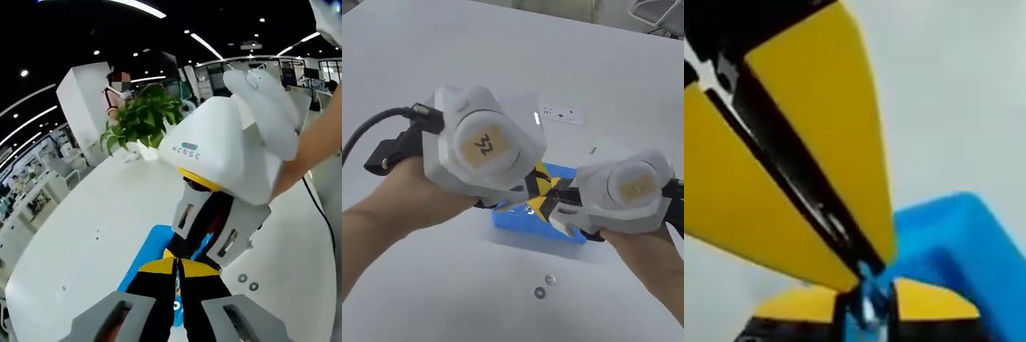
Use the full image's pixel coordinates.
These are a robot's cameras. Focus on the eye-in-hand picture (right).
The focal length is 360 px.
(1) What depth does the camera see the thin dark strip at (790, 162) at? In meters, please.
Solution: Its depth is about 0.069 meters.
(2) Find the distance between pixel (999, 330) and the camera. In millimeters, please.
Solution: Around 213 millimeters.
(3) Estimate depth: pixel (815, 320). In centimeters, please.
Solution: The depth is 8.8 centimeters.
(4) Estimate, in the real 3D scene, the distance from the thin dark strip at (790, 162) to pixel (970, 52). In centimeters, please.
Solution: They're about 51.3 centimeters apart.
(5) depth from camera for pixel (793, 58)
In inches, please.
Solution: Roughly 2.3 inches.
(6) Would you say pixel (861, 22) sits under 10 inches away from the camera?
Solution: No
